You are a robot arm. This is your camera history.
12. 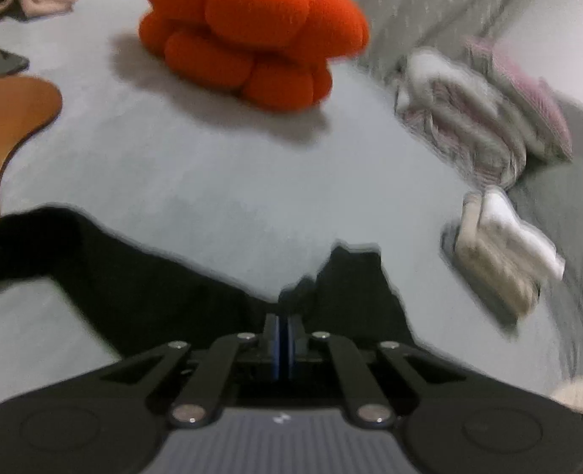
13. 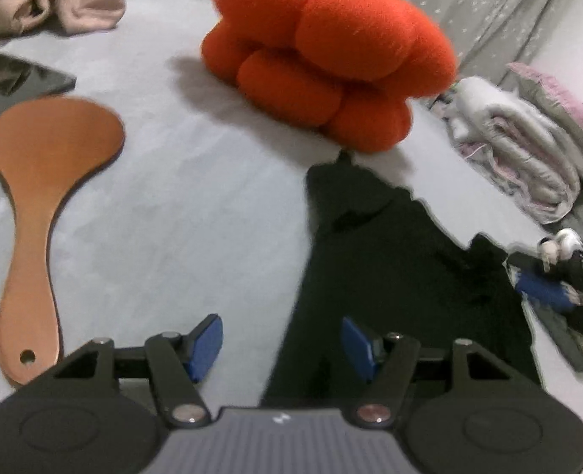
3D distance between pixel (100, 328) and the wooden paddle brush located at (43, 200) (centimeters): 11.0
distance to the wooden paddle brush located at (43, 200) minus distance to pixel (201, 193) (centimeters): -8.5
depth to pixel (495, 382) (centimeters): 6.3
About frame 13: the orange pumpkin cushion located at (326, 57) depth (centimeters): 28.4
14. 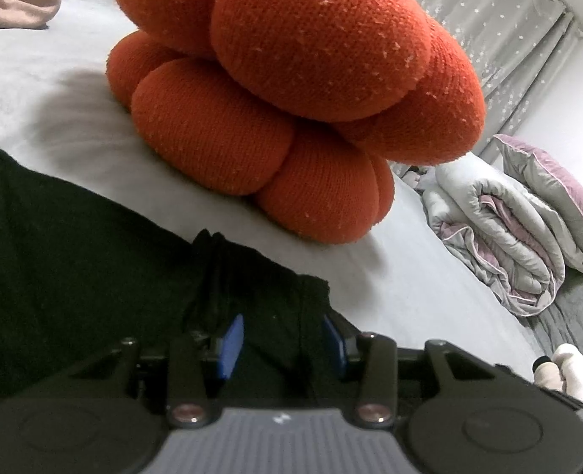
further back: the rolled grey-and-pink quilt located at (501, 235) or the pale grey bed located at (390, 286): rolled grey-and-pink quilt
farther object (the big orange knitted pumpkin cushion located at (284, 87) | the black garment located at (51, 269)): big orange knitted pumpkin cushion
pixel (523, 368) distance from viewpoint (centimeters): 43.4
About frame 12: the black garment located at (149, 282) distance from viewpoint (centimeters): 17.8
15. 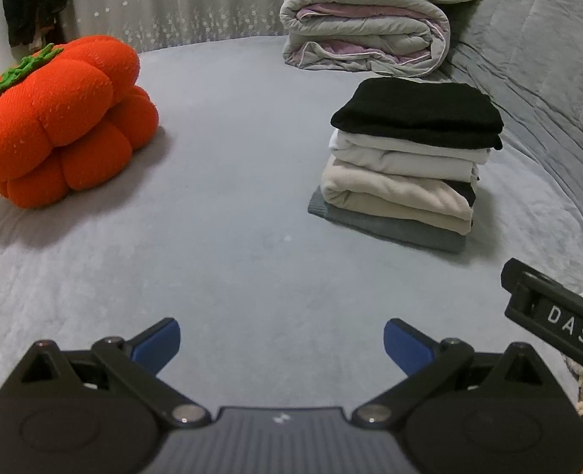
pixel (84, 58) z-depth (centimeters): 31.8
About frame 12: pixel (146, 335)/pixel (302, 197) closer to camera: pixel (146, 335)
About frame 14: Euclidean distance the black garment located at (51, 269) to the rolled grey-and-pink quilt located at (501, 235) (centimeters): 86.8
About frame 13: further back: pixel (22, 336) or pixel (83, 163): pixel (83, 163)
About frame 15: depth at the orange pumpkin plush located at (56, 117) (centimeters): 29.6
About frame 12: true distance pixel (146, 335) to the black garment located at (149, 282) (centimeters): 3.3
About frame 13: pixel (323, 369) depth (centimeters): 16.4
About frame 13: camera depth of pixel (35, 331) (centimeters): 11.7
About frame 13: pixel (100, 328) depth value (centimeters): 14.2
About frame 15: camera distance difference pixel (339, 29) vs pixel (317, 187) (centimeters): 30.4
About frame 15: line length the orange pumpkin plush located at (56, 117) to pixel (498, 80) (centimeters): 88.6
